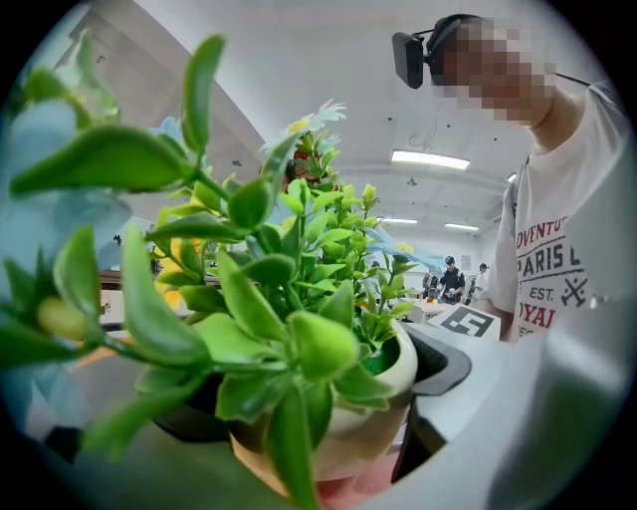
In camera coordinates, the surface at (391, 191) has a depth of 356.6 cm.
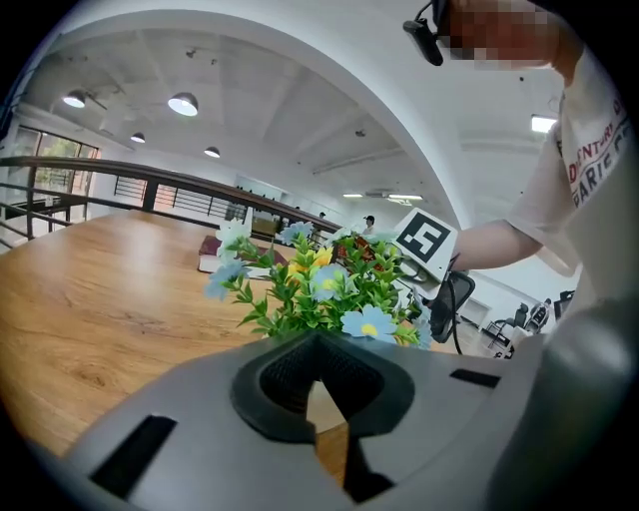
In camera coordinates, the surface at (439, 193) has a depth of 183.2 cm.
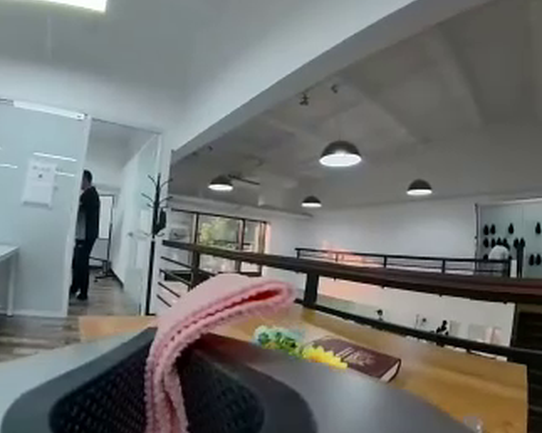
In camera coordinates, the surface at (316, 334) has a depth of 88.7 cm.
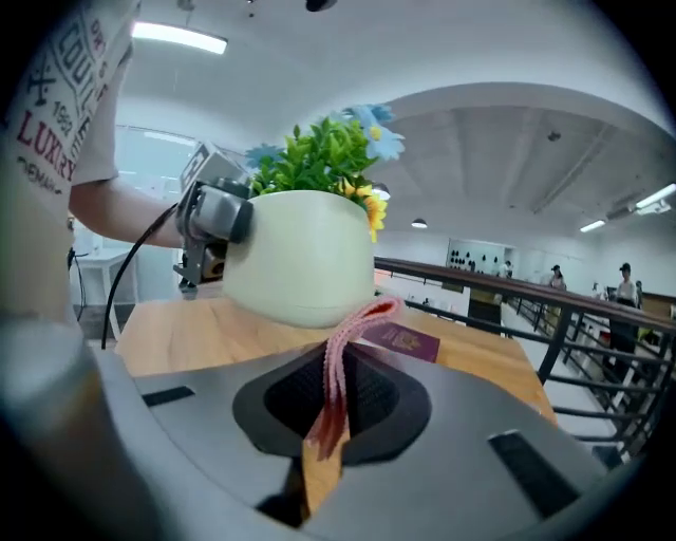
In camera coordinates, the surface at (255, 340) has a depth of 34.3 cm.
